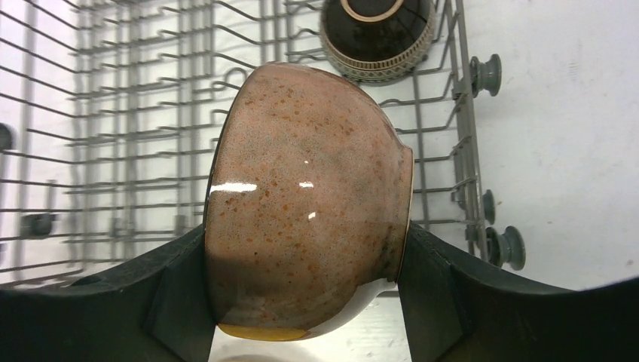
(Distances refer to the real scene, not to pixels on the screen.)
[request] What's the length of the vector from the spot at (238, 136) to the spot at (65, 122)? No need to be exact.
[reply] 43 centimetres
[request] From where this photo was taken, how far away is the spot at (528, 128)? No need to be exact.
[reply] 29 centimetres
[request] From the camera, how far is the spot at (383, 40)? No need to be exact.
[reply] 28 centimetres
[request] For this image, determine the depth of the spot at (19, 144). No need to be exact.
[reply] 42 centimetres
[request] Determine whether the spot at (238, 136) or the spot at (57, 230) is closer to the camera.
[reply] The spot at (238, 136)
[request] Does the spot at (599, 113) or the spot at (65, 122) sit farther from the camera?
[reply] The spot at (65, 122)
